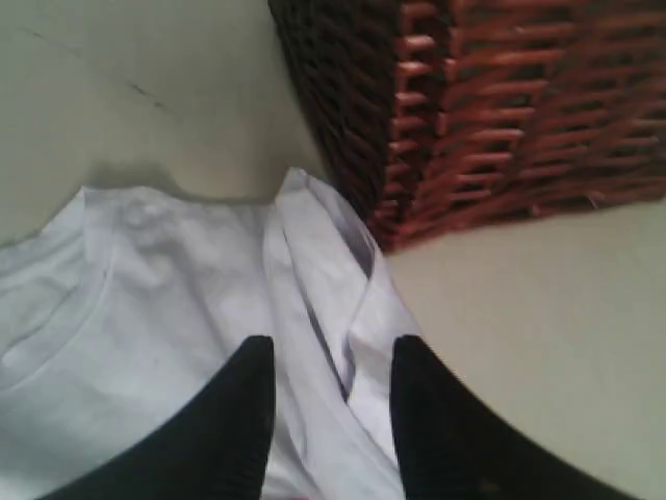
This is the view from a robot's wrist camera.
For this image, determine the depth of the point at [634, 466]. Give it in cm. Roughly 23.8 centimetres from the viewpoint.
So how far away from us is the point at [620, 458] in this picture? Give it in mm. The camera is 240 millimetres from the point at [620, 458].
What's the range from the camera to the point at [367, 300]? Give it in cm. That's 28.3 centimetres.
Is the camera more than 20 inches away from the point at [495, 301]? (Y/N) N
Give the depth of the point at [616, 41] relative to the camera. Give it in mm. I'd say 218 millimetres.
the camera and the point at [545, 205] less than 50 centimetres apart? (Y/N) Y
